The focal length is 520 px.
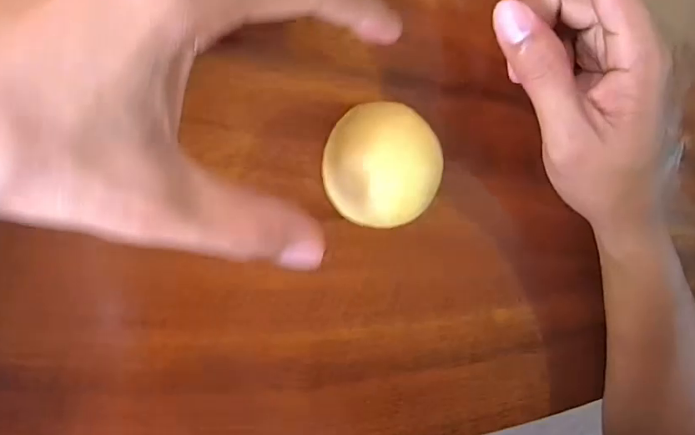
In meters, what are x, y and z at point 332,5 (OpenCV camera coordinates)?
(-0.002, -0.059, 0.136)

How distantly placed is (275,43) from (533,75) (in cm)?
10.2

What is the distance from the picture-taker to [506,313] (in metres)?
0.265

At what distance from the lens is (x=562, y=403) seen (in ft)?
1.014

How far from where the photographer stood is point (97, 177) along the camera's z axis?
11.2 centimetres

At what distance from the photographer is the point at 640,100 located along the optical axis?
0.583ft

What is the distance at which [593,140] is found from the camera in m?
0.186

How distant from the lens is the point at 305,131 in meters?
0.194

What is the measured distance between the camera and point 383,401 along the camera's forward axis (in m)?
0.239

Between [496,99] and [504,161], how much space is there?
3.1 centimetres

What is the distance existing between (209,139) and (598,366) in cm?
30.1

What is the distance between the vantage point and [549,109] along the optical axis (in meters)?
0.188

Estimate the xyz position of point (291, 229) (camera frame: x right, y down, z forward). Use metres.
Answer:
(-0.016, 0.004, 0.150)

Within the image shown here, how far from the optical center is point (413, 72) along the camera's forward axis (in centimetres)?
21.6

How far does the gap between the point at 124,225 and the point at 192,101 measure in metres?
0.070

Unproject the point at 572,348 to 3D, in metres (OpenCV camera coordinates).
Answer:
(0.149, 0.083, 0.302)
